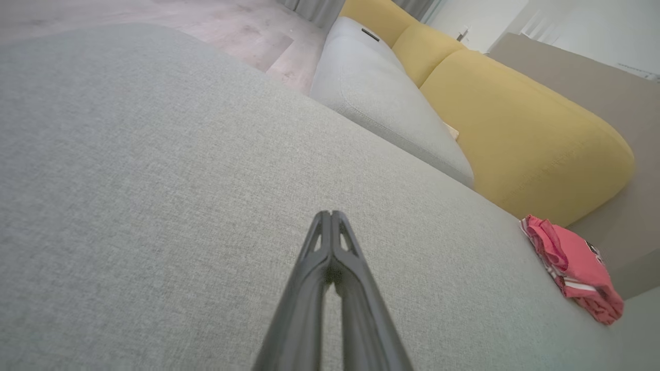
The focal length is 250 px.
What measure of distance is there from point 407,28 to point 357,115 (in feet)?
7.72

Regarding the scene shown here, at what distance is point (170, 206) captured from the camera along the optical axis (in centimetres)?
17.5

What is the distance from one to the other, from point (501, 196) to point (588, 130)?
276 mm

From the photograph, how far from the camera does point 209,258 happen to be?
168 mm

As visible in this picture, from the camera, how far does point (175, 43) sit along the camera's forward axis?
0.34 metres

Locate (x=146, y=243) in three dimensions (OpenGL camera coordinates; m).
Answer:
(-0.115, -0.030, -0.154)

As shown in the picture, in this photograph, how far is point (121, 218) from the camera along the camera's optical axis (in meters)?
0.16

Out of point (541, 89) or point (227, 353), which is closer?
point (227, 353)

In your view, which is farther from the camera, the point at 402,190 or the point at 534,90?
the point at 534,90

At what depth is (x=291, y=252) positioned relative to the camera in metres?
0.20

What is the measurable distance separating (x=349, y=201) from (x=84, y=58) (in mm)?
301

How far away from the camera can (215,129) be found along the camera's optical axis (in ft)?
0.81

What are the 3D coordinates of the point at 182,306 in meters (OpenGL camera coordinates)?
(-0.086, -0.066, -0.146)

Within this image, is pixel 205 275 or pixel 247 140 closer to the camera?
pixel 205 275

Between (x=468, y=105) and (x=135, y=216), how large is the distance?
1.27 metres

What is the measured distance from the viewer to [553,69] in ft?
3.79

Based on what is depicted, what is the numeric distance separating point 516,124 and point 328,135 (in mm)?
810

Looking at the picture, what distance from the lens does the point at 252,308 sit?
0.16 metres

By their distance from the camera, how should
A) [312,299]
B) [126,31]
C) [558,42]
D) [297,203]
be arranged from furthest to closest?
[558,42] > [126,31] > [297,203] > [312,299]

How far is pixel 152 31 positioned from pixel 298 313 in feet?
1.48

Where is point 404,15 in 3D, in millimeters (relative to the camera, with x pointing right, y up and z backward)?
(741, 1787, -2440)

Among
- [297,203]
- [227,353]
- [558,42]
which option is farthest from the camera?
[558,42]

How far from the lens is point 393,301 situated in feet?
0.72
